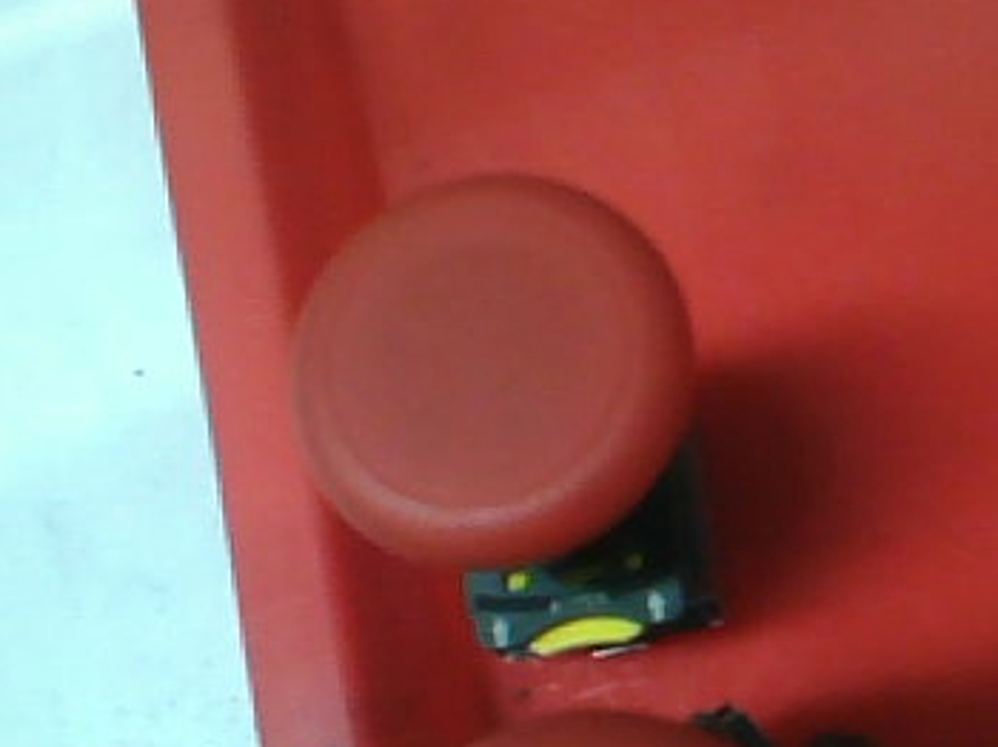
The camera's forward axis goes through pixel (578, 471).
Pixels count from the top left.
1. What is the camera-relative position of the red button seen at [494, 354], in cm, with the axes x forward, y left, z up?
(12.9, 0.8, 1.1)
